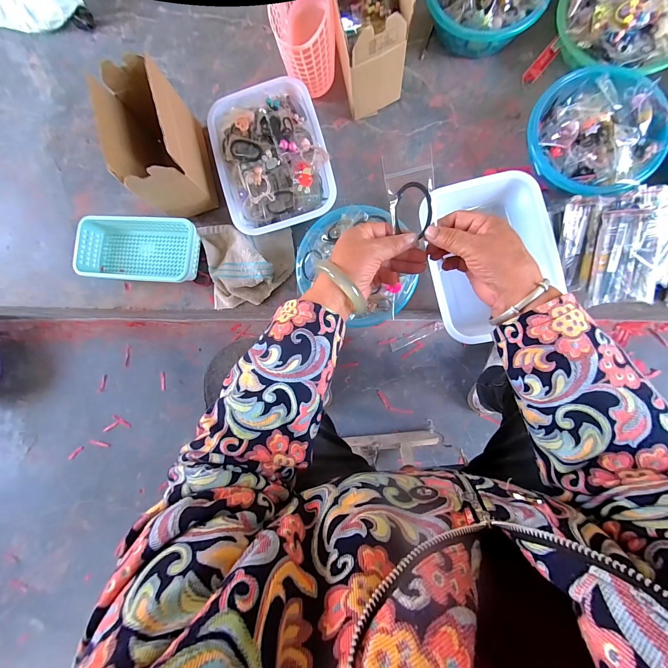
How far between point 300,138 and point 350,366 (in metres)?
0.528

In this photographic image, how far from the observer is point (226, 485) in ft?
0.839

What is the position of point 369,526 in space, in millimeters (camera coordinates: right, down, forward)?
(25, 137, 220)

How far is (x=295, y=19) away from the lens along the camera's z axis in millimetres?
667

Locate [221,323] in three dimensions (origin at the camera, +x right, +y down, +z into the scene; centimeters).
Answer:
(-31.8, -2.8, 86.7)

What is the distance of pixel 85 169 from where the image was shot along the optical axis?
0.713m

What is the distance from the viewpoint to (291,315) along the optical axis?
12.18 inches

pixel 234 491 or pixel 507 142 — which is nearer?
pixel 234 491

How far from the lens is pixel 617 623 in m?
0.120

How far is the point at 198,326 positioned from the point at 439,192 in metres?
0.695

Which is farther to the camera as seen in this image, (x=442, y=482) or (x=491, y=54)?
(x=491, y=54)

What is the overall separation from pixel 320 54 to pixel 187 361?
2.524ft

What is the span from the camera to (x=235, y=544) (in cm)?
20.5

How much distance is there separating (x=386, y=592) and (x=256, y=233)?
0.592 m

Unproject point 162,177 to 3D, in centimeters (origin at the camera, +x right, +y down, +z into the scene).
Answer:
(-29.5, -26.9, 53.1)

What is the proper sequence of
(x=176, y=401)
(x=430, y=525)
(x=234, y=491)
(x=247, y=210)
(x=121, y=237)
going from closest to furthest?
1. (x=430, y=525)
2. (x=234, y=491)
3. (x=247, y=210)
4. (x=121, y=237)
5. (x=176, y=401)

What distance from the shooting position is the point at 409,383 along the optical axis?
0.808 m

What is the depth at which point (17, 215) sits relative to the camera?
2.416 ft

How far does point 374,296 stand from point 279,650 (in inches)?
18.69

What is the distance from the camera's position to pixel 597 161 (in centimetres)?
53.1

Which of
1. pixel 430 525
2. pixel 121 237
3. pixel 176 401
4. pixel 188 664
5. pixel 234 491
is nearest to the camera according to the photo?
pixel 188 664

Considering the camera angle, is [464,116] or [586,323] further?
[464,116]

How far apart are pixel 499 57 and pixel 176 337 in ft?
3.306
